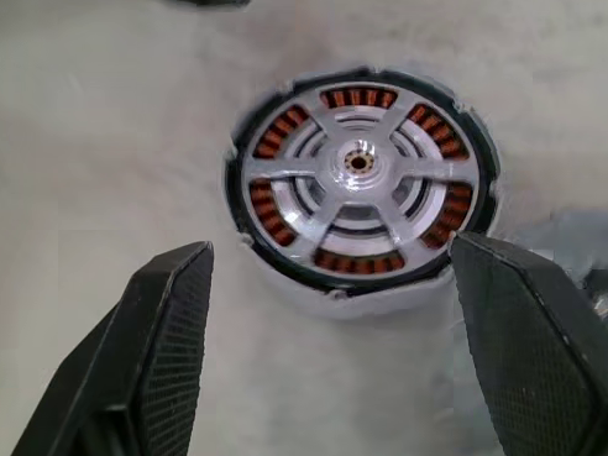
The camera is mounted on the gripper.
Q: Measure how far pixel [502, 37] and the silver spoked rotor at [358, 162] are from each other. Measure in cm. Format: JSON
A: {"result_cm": 11.6}
Q: Which one is more distant from the lens: pixel [162, 204] or pixel [561, 396]? Format: JSON
A: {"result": "pixel [162, 204]"}
Q: Would you say the motor housing at [472, 204] lies more than 10 cm from where the camera is? Format: JSON
A: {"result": true}
Q: What depth would a depth sensor at the camera report for the silver spoked rotor at [358, 162]? Measure in cm. Format: JSON
A: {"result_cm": 17.7}
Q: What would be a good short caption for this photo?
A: Gripper approaching a round spoked motor
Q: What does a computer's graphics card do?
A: It processes and produces the images that are shown on the screen.
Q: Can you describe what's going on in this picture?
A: A round motor part with silver spokes, copper windings and a dark rim sits on a pale, mottled surface. Two dark, textured gripper fingers reach in from the lower corners, and something clear and plastic-looking lies at the right.
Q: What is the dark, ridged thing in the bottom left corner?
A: A gripper finger
